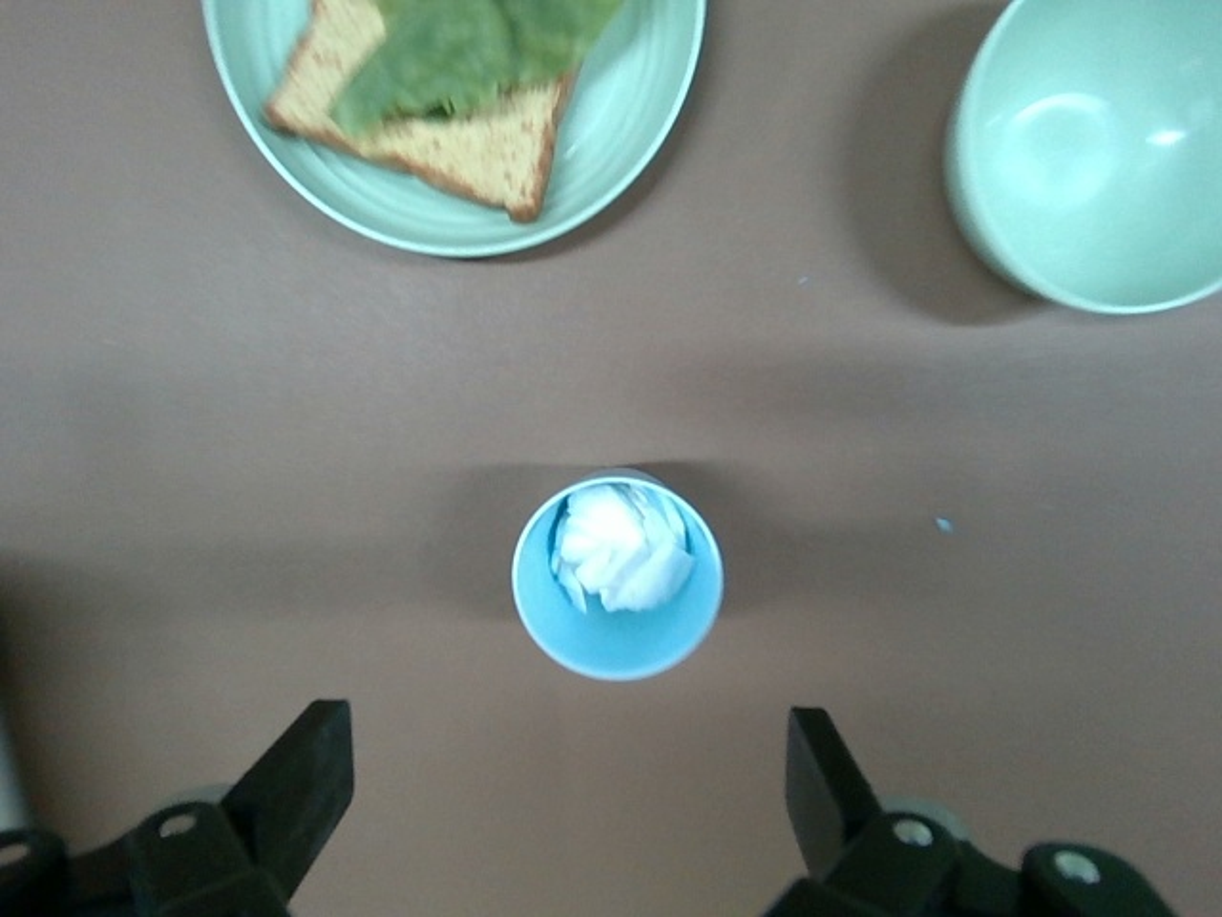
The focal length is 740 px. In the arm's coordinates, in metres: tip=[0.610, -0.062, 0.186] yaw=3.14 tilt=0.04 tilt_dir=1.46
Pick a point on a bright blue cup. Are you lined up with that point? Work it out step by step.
Bright blue cup: at (600, 644)
Going straight down, the gripper lands at: (594, 568)
Offset right in the picture ~ 0.002 m
Offset up in the picture ~ -0.027 m
Picture right, in the arm's axes = (cos(yaw), sin(yaw)) = (cos(3.14), sin(3.14)) = (-1.000, 0.002)
Picture up, in the arm's axes = (-sin(yaw), cos(yaw)) = (-0.002, -1.000)
Move = offset right * picture right + offset up * picture up = 0.002 * (-1.000, 0.002) + (-0.027) * (-0.002, -1.000) = (-0.002, 0.027) m
Goal = tip + move = (0.610, -0.062) + (-0.002, 0.027) = (0.608, -0.035) m
Distance to move = sqrt((-0.002)**2 + 0.027**2) = 0.027 m
Lined up (within 0.02 m)? 0.027 >= 0.02, so no
